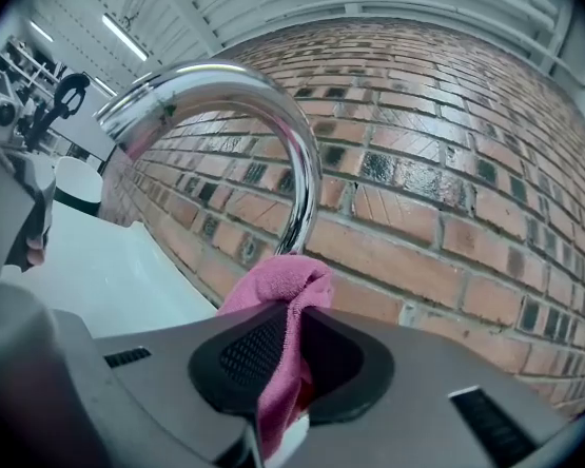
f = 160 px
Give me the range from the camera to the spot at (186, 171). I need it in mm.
364 mm
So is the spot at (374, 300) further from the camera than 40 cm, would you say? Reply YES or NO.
NO
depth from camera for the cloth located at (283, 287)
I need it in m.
0.095 m
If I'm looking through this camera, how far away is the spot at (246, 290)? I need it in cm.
9.8 cm
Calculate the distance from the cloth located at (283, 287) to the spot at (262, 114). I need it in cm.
9.8 cm
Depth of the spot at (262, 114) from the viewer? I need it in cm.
6.9 cm
